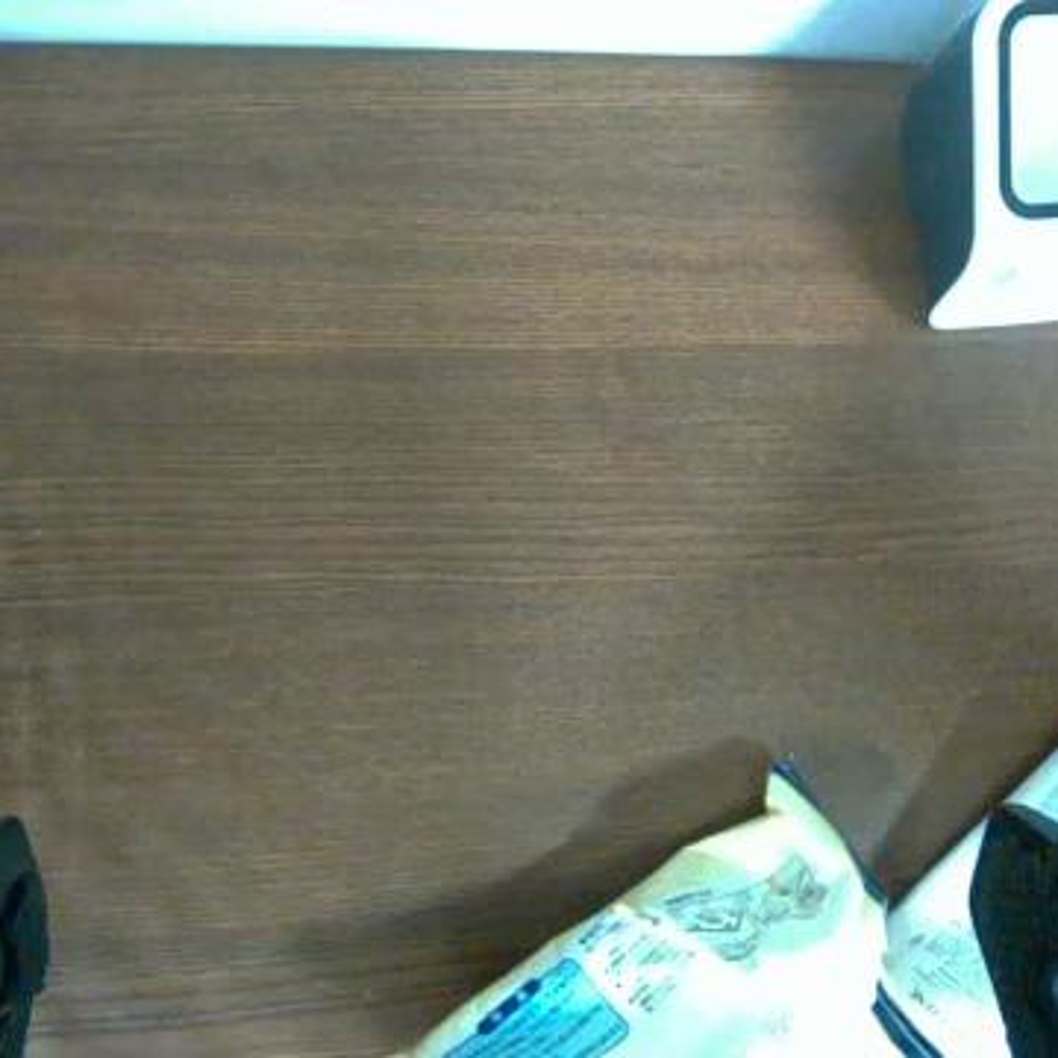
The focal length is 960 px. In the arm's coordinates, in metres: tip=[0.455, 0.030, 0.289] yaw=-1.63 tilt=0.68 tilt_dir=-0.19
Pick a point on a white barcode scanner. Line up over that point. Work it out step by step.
White barcode scanner: at (1035, 116)
Spot straight below the gripper: (438, 772)
Offset right in the image ≈ 0.238 m
Offset up in the image ≈ 0.266 m
Image right, in the arm's axes = (cos(yaw), sin(yaw)) = (cos(-1.63), sin(-1.63)) = (-0.059, -0.998)
Image up, in the arm's axes = (-sin(yaw), cos(yaw)) = (0.998, -0.059)
Move = offset right × image right + offset up × image up = 0.238 × (-0.059, -0.998) + 0.266 × (0.998, -0.059) = (0.251, -0.253) m
New position = tip + move = (0.455, 0.030) + (0.251, -0.253) = (0.706, -0.223) m
Length of the move = √(0.251² + (-0.253)²) = 0.356 m
Lined up before the move (within 0.02 m)? 0.356 ≥ 0.02, so no
